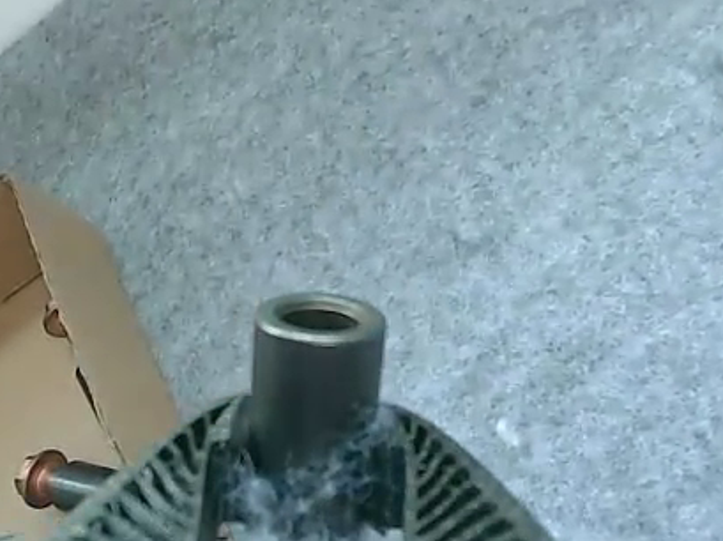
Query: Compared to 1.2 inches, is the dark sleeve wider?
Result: no
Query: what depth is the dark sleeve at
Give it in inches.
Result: 4.2 inches
